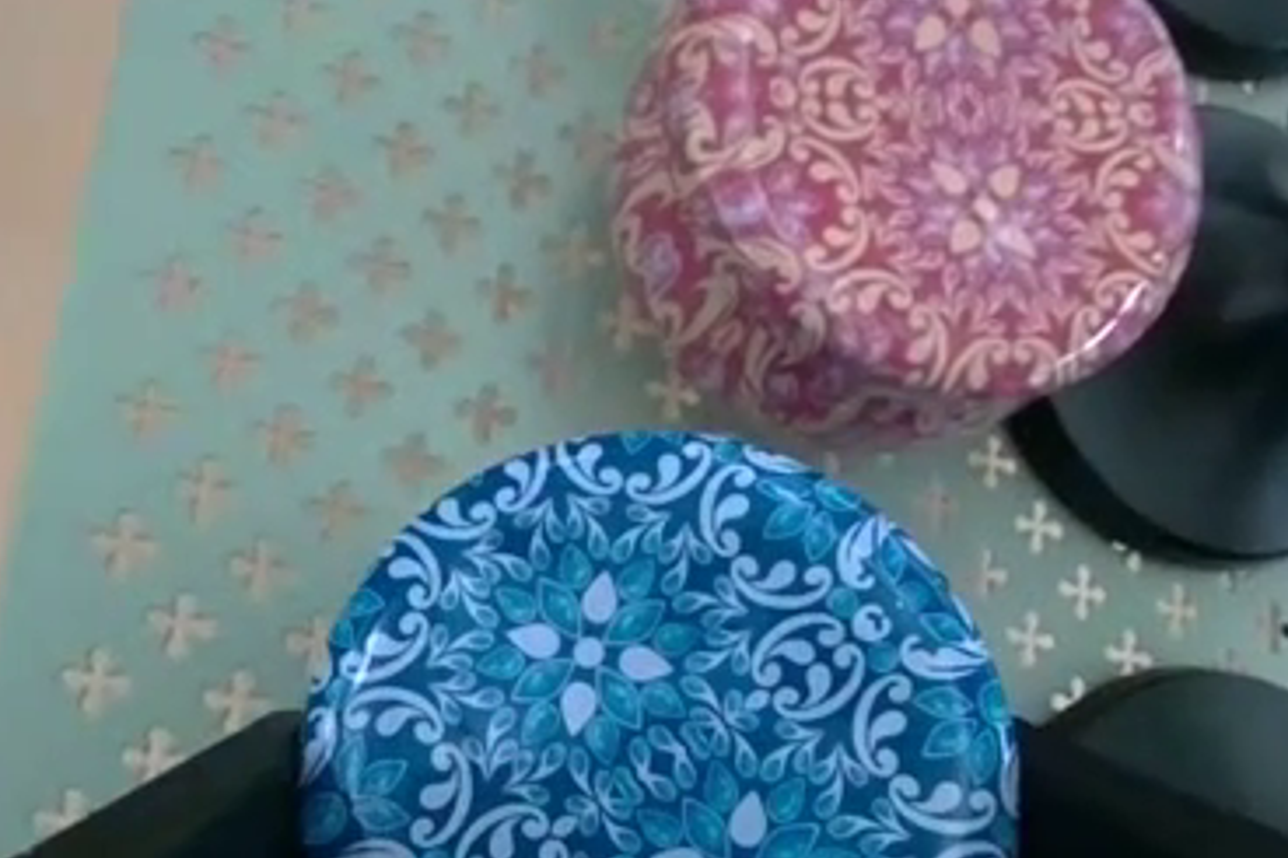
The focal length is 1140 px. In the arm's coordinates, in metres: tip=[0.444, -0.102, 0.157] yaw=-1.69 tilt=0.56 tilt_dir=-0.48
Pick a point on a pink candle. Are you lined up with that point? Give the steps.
Pink candle: pixel (904, 176)
Going straight down, the gripper lands at: (656, 763)
Gap right in the picture ≈ 0.023 m
Gap up in the picture ≈ 0.058 m
Picture right, in the arm's axes = (cos(yaw), sin(yaw)) = (cos(-1.69), sin(-1.69)) = (-0.119, -0.993)
Picture up, in the arm's axes = (-sin(yaw), cos(yaw)) = (0.993, -0.119)
Move = gap right * picture right + gap up * picture up = 0.023 * (-0.119, -0.993) + 0.058 * (0.993, -0.119) = (0.055, -0.030) m
New position = tip + move = (0.444, -0.102) + (0.055, -0.030) = (0.499, -0.132) m
Distance to move = sqrt(0.055^2 + (-0.030)^2) = 0.063 m
Lined up (within 0.02 m)? 0.063 >= 0.02, so no
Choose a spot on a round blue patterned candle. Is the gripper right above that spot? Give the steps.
Round blue patterned candle: pixel (656, 807)
Going straight down, the gripper lands at: (656, 763)
Gap right in the picture ≈ -0.006 m
Gap up in the picture ≈ -0.004 m
Picture right, in the arm's axes = (cos(yaw), sin(yaw)) = (cos(-1.69), sin(-1.69)) = (-0.119, -0.993)
Picture up, in the arm's axes = (-sin(yaw), cos(yaw)) = (0.993, -0.119)
Move = gap right * picture right + gap up * picture up = -0.006 * (-0.119, -0.993) + (-0.004) * (0.993, -0.119) = (-0.003, 0.006) m
New position = tip + move = (0.444, -0.102) + (-0.003, 0.006) = (0.441, -0.096) m
Distance to move = sqrt((-0.003)^2 + 0.006^2) = 0.007 m
Lined up (within 0.02 m)? 0.007 < 0.02, so yes
